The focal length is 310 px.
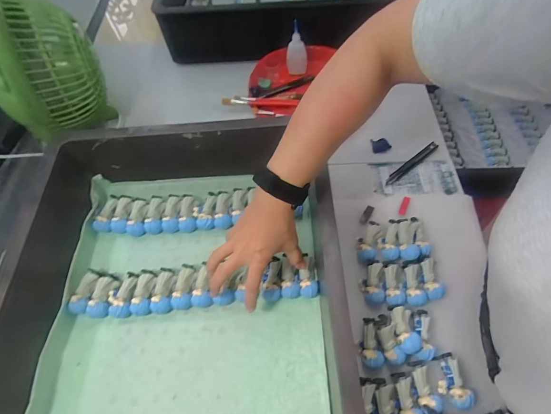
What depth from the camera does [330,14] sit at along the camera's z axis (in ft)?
2.036

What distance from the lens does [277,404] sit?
0.385 meters

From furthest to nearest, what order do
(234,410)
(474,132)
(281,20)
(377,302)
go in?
(474,132) → (281,20) → (377,302) → (234,410)

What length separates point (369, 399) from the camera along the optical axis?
363mm

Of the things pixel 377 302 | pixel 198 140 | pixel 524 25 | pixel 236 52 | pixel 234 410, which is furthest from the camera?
pixel 236 52

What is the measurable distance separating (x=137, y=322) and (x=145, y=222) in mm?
153

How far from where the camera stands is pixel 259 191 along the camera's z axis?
35.2cm

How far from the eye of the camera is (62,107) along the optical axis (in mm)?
527

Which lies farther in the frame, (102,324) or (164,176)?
(164,176)

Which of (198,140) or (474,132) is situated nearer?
(198,140)

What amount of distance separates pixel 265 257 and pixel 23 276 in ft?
0.965

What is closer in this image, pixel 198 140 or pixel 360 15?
pixel 198 140

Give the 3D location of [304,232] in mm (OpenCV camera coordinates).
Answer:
(49, 43, 507)

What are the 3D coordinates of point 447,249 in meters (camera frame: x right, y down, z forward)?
(0.276, 0.069, 0.483)

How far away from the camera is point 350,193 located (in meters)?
0.547

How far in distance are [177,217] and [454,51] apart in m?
0.435

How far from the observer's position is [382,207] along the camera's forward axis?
51.8 centimetres

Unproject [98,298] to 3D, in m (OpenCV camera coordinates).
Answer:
(-0.249, 0.130, 0.456)

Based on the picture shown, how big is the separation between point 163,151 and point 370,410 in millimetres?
463

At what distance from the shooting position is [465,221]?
495 millimetres

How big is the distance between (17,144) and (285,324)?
0.628 m

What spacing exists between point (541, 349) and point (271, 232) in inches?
10.27

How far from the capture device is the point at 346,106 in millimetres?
312
